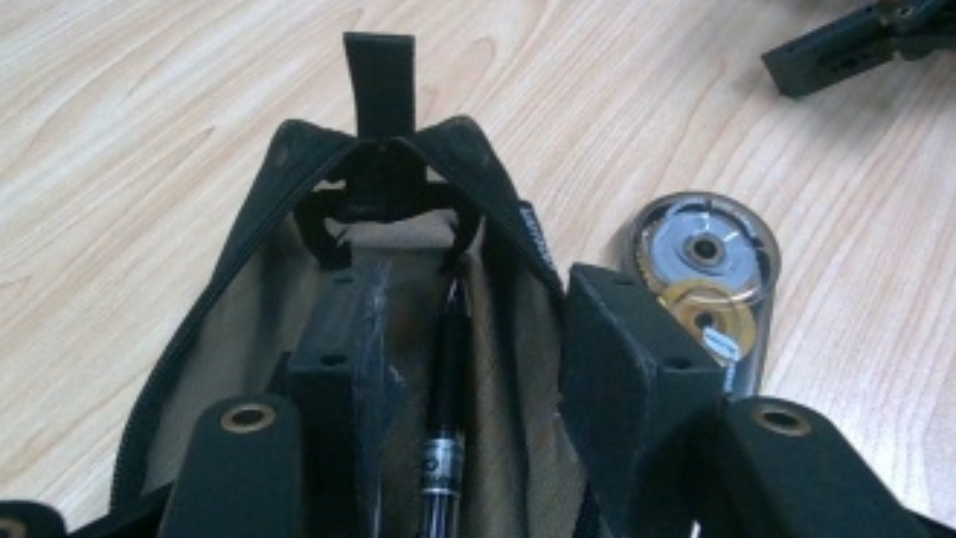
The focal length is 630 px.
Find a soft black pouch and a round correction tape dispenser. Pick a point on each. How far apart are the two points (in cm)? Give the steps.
Soft black pouch: pixel (385, 207), depth ≈ 20.1 cm
Round correction tape dispenser: pixel (701, 260), depth ≈ 20.7 cm
Gap in the image plane ≈ 10.5 cm
Depth gap = 20.7 - 20.1 = 0.6 cm
Distance = √(gap in the image plane² + depth gap²) = √(10.5² + 0.6²) = 10.5 cm
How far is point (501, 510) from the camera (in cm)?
17.9
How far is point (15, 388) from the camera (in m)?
0.21
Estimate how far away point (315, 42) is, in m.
0.29
